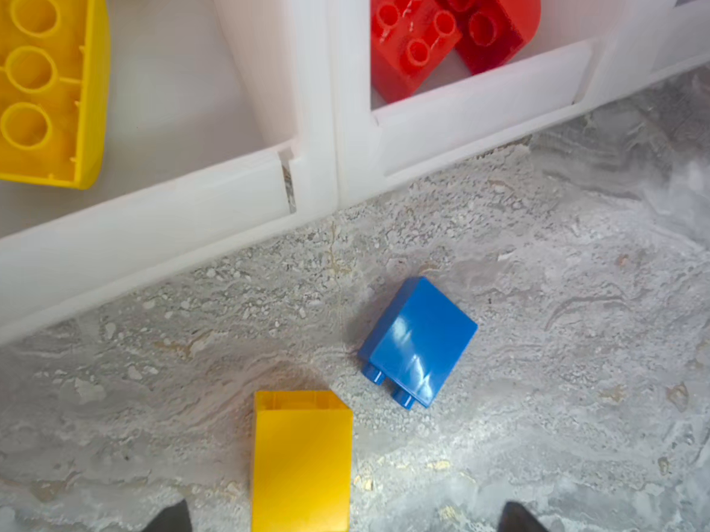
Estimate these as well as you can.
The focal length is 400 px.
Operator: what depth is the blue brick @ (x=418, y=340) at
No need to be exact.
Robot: The depth is 16 centimetres.
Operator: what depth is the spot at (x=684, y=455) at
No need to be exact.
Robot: The depth is 21 centimetres.
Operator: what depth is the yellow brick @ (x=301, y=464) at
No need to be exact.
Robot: The depth is 13 centimetres.
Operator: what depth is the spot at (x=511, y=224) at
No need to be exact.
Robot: The depth is 19 centimetres.
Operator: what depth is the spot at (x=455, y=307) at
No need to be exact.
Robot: The depth is 16 centimetres.
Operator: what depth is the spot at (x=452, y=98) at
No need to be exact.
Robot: The depth is 14 centimetres.
